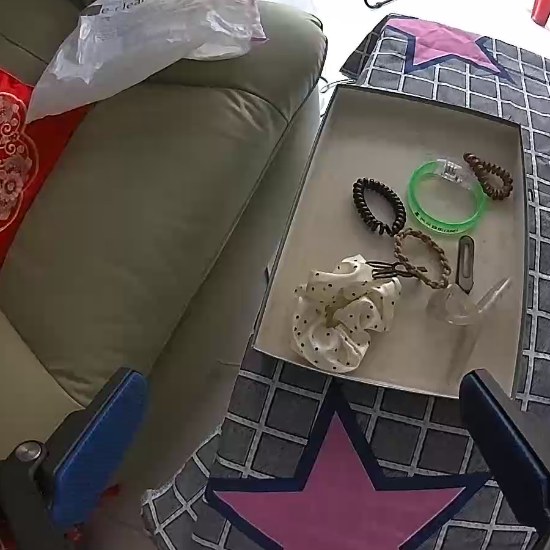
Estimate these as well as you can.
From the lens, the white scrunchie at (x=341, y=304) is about 29 cm away.
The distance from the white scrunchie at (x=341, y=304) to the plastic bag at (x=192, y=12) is 54 cm.
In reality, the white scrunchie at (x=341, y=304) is 8 cm wide.
